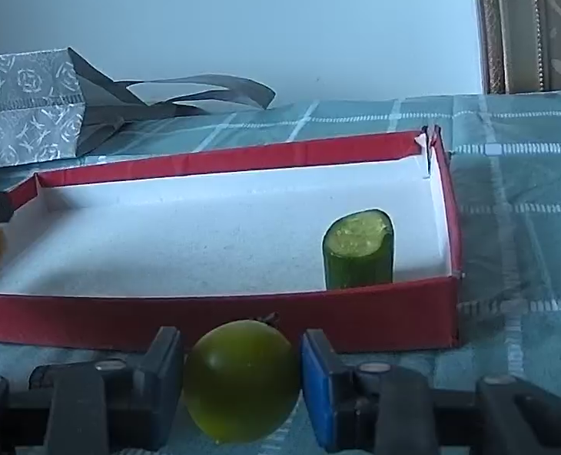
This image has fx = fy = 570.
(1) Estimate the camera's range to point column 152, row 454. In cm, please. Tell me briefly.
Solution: About 20.0 cm from the camera.
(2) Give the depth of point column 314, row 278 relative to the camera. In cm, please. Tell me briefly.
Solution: Its depth is about 29.7 cm.
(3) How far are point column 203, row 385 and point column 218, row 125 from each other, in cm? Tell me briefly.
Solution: 49.7 cm or so.
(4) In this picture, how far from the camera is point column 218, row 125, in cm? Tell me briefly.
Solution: It's about 59.9 cm away.
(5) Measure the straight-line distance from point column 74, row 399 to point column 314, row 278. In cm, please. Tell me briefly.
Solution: Looks like 22.3 cm.
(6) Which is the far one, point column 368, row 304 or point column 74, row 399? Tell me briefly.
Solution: The farther one is point column 368, row 304.
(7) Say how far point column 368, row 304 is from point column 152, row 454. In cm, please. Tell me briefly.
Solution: They're about 10.1 cm apart.
